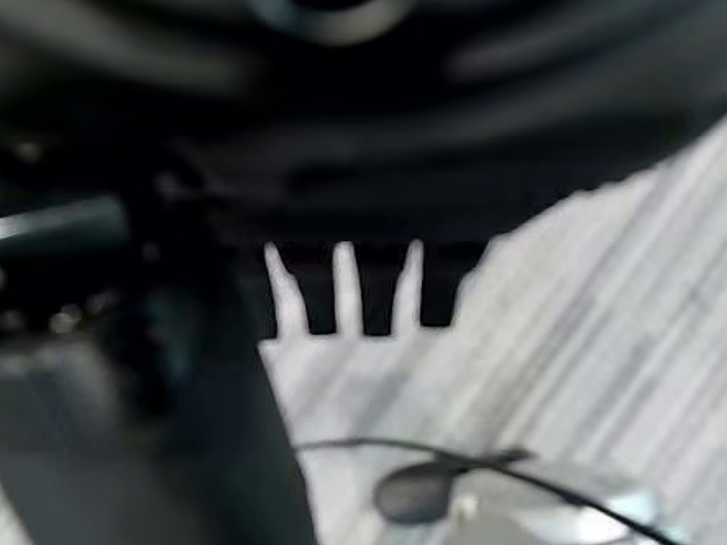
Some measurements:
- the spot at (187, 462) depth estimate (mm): 66
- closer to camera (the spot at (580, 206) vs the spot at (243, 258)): spot at (243, 258)
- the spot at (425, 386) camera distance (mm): 543
